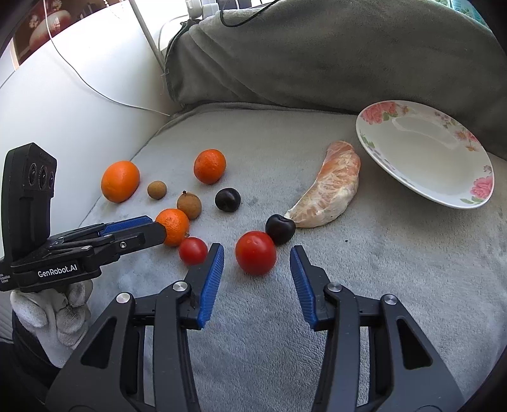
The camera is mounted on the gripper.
Of the two objects, the orange @ (120,177) and the red tomato @ (256,251), the one with the shorter real length is the red tomato.
Along the camera's depth axis, the red tomato @ (256,251) relative to the orange @ (120,177) is closer.
If the robot picked up the orange @ (120,177), it would carry it to the red tomato @ (256,251) by moving it to the right in the frame.
Looking at the image, the orange @ (120,177) is positioned relative to the red tomato @ (256,251) in this vertical direction: up.
